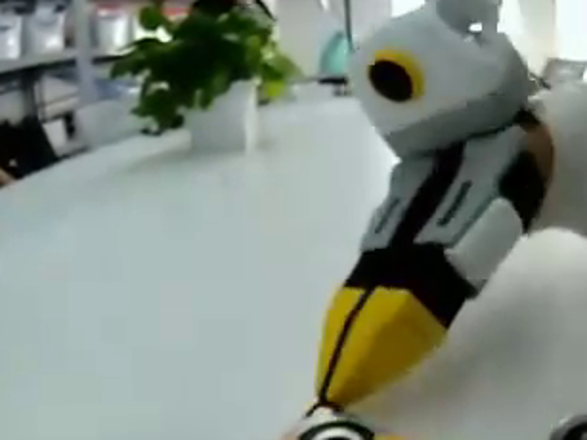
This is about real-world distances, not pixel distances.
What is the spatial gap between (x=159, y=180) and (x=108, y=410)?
1.551 feet

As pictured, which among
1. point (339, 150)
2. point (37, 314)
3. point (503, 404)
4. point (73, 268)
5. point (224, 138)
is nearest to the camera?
point (503, 404)

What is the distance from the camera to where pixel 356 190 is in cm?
43.4

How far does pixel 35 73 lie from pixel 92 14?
50.8cm

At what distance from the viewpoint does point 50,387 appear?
0.18 meters

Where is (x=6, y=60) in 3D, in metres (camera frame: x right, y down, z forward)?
(-1.452, -0.834, 1.555)

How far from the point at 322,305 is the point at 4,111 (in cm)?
273.1

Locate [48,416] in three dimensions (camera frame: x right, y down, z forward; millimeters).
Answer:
(-124, 92, 156)

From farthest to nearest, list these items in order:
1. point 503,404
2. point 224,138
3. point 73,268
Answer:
point 224,138, point 73,268, point 503,404

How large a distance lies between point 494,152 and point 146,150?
904mm

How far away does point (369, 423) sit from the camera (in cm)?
14.4

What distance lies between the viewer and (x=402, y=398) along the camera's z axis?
15.4 centimetres

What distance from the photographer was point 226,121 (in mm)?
756

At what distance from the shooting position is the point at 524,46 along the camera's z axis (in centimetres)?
404.3

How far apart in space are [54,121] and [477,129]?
2827 millimetres

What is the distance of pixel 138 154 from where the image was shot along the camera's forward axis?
894 mm

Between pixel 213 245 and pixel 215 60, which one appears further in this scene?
pixel 215 60

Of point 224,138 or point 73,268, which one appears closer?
point 73,268

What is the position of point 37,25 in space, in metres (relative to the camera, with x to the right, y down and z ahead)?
(-1.394, -1.073, 1.691)

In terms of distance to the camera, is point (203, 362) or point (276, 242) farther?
point (276, 242)

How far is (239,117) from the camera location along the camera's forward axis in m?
0.76

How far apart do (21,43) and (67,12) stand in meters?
0.43

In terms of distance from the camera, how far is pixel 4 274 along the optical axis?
1.079 ft
